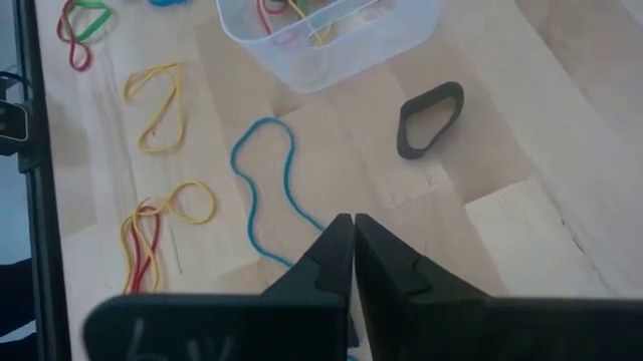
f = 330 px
Q1. Measured from the camera, is the spot at <396, 184> farther than the spot at <210, 148>? Return a boolean.
A1. false

Q2. Measured from the camera, is the spot at <106, 85> farther than the spot at <520, 229>? Return a boolean.
A2. true

Q3. Measured from the camera, is the spot at <43, 341> farther than the spot at <352, 41>? Return a boolean.
A3. true

Q4. Quick check: how far is the spot at <520, 229> from the spot at <106, 85> (m)? Answer in a sentence.
A4. Taking depth into account, the spot at <520, 229> and the spot at <106, 85> are 0.377 metres apart.

